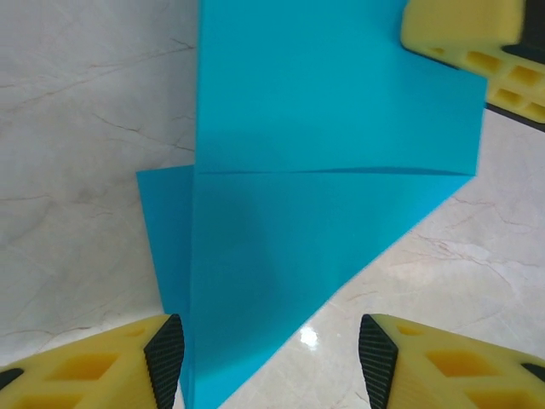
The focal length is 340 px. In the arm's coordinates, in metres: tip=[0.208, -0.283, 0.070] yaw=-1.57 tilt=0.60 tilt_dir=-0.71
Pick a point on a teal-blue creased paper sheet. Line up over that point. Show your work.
Teal-blue creased paper sheet: pixel (335, 135)
Spot straight below the gripper: (234, 302)
Offset right in the image ≈ 0.034 m
Offset up in the image ≈ 0.060 m
Image right, in the arm's axes = (cos(yaw), sin(yaw)) = (cos(-1.57), sin(-1.57)) = (0.001, -1.000)
Image up, in the arm's axes = (-sin(yaw), cos(yaw)) = (1.000, 0.001)
Move = offset right × image right + offset up × image up = 0.034 × (0.001, -1.000) + 0.060 × (1.000, 0.001) = (0.060, -0.034) m
Target = tip + move = (0.208, -0.283) + (0.060, -0.034) = (0.268, -0.317) m
Length of the move = √(0.060² + (-0.034)²) = 0.069 m
Lined up before moving (within 0.02 m)? 0.069 ≥ 0.02, so no
